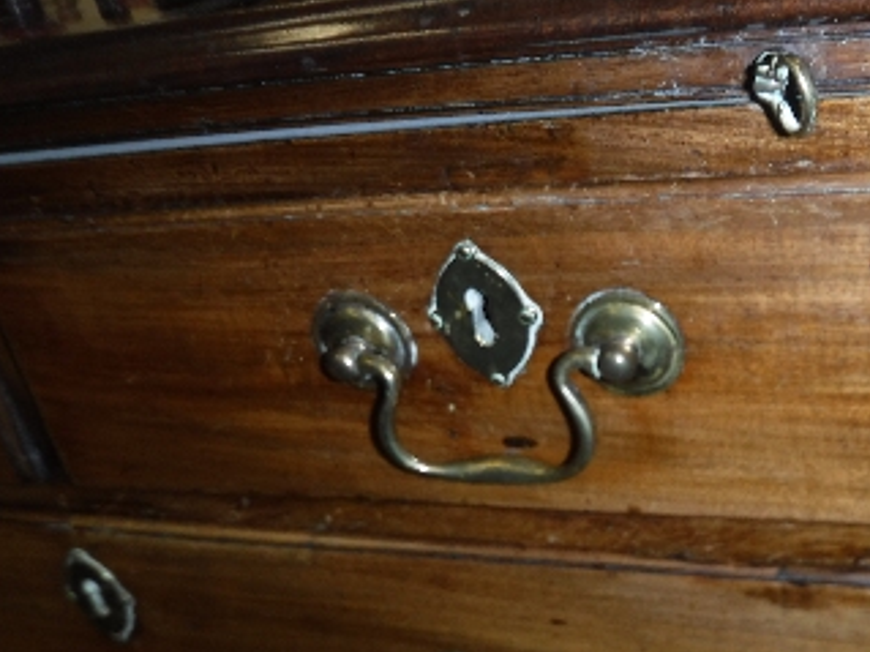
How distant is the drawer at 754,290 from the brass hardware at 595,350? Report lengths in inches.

2 inches.

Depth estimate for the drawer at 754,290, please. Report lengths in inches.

17 inches.

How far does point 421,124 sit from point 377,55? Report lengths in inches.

1 inch.

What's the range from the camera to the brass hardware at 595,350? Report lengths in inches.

17 inches.

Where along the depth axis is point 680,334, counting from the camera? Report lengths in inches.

18 inches.

